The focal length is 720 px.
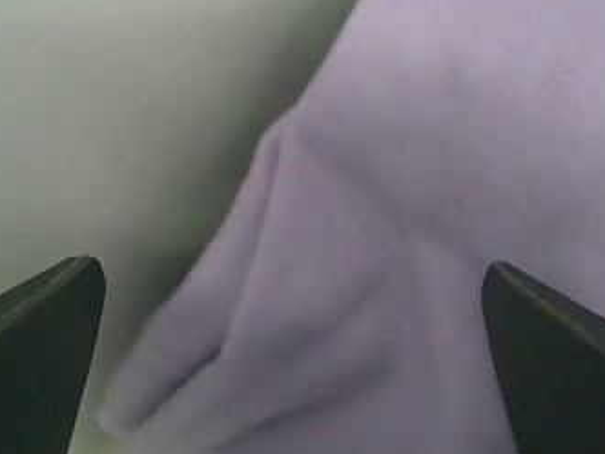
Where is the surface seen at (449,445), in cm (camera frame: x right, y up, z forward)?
(3.0, -4.4, 14.7)

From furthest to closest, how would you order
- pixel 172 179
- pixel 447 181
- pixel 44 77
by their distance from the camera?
1. pixel 172 179
2. pixel 447 181
3. pixel 44 77

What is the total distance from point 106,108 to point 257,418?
0.245 ft

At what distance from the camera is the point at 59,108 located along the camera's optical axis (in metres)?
0.138

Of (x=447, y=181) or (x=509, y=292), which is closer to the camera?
(x=509, y=292)

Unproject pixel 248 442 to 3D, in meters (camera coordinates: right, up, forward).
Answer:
(-0.012, -0.048, 0.162)

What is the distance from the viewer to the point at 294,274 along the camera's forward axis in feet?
0.507

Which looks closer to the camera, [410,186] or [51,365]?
[51,365]

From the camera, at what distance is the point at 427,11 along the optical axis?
0.156 meters

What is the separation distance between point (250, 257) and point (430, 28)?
0.210ft

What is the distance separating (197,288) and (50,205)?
36mm

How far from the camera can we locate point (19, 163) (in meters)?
0.136

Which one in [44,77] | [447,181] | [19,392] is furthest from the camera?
[447,181]

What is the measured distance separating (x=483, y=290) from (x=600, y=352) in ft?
0.176

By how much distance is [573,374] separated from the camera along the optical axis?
0.103 metres

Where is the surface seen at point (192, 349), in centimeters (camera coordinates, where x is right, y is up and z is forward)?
(-2.5, -2.7, 16.2)

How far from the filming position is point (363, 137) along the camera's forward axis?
15.7cm

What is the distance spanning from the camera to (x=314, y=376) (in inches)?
6.15

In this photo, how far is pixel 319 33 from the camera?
8.06 inches

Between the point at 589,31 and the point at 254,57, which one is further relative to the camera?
the point at 254,57

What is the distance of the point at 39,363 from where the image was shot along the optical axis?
0.117 meters

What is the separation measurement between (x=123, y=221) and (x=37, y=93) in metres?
0.046
